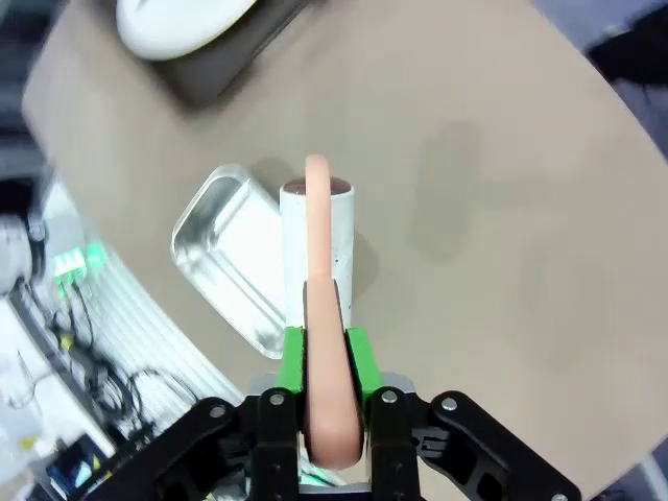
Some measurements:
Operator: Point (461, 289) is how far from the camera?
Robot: approx. 38.9 centimetres
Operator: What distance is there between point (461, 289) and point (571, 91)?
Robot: approx. 24.9 centimetres
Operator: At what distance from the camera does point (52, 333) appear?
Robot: approx. 76.0 centimetres
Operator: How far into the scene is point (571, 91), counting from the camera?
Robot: approx. 31.6 centimetres
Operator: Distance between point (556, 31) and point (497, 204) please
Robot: approx. 20.9 centimetres
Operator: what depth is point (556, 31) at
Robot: approx. 30.5 centimetres
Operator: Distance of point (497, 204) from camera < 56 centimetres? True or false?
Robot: true
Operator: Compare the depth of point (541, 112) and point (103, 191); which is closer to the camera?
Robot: point (541, 112)
